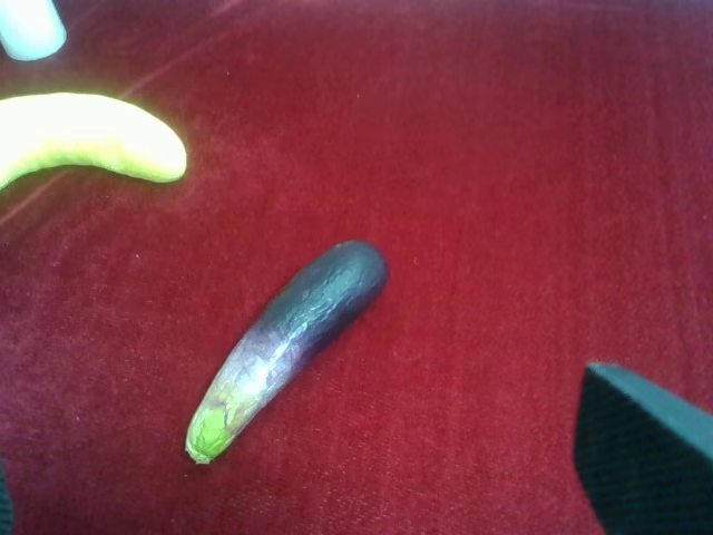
What would you say the width of the eggplant is? [millimetres] No need to be exact. Number only. 35
